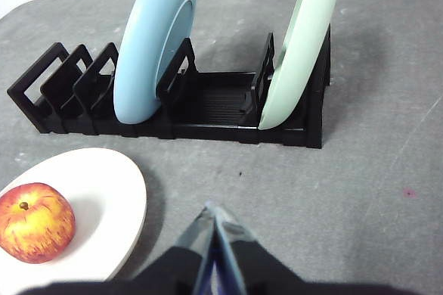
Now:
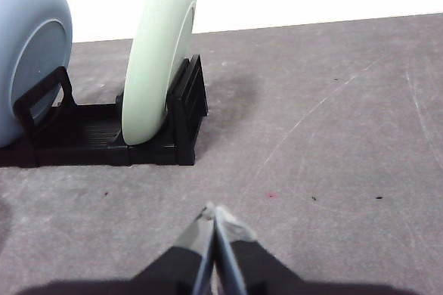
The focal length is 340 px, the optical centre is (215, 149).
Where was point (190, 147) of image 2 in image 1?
[320, 133]
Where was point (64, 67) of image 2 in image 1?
[189, 38]
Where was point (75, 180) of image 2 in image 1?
[209, 156]
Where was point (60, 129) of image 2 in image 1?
[187, 100]
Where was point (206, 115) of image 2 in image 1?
[328, 84]
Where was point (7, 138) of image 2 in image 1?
[149, 115]
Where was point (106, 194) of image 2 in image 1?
[240, 174]
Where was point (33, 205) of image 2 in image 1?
[179, 179]
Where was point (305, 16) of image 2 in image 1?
out of view
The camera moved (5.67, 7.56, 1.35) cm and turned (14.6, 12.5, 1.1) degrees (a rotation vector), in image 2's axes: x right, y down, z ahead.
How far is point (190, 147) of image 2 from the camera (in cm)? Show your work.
Same point in image 1: (320, 133)
Lens distortion: small
With the camera's turn undone = (320, 133) rotated by (-14.6, -12.5, -1.1) degrees = (244, 219)
Disparity in y = 219 - 147 = 72 px
Pixels from centre = 219 - 149 = 70 px
Depth = (focal length * move down - pixels from centre * move ahead) / disparity = (340 * 7.56 - 70 * 1.35) / 72 = (2570.4 - 94.5) / 72 = 2475.9 / 72 = 34.4 cm
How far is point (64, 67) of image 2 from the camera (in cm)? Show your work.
Same point in image 1: (189, 38)
Lens distortion: small
With the camera's turn undone = (189, 38) rotated by (-14.6, -12.5, -1.1) degrees = (113, 127)
Disparity in y = 127 - 67 = 60 px
Pixels from centre = 127 - 149 = -22 px
Depth = (focal length * move down - pixels from centre * move ahead) / disparity = (340 * 7.56 - (-22) * 1.35) / 60 = (2570.4 - (-29.7)) / 60 = 2600.1 / 60 = 43.3 cm
